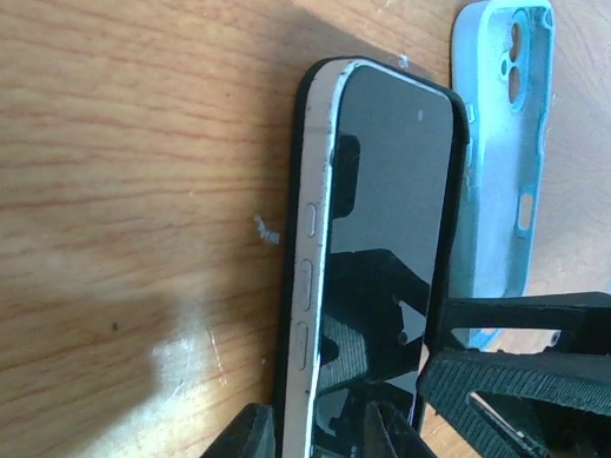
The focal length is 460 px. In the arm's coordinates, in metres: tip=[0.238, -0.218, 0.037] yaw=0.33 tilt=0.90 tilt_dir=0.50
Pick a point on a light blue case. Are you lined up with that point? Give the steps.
Light blue case: at (503, 37)
Going straight down, the gripper lands at: (226, 382)
Gap right in the picture ≈ 0.144 m
Gap up in the picture ≈ 0.092 m
Picture right, in the arm's axes = (cos(yaw), sin(yaw)) = (cos(0.33), sin(0.33)) = (0.946, 0.324)
Picture up, in the arm's axes = (-sin(yaw), cos(yaw)) = (-0.324, 0.946)
Move = gap right × picture right + gap up × picture up = 0.144 × (0.946, 0.324) + 0.092 × (-0.324, 0.946) = (0.106, 0.134) m
Goal = tip + move = (0.238, -0.218) + (0.106, 0.134) = (0.344, -0.084) m
Distance to move = √(0.106² + 0.134²) = 0.171 m
Lined up (within 0.02 m)? 0.171 ≥ 0.02, so no
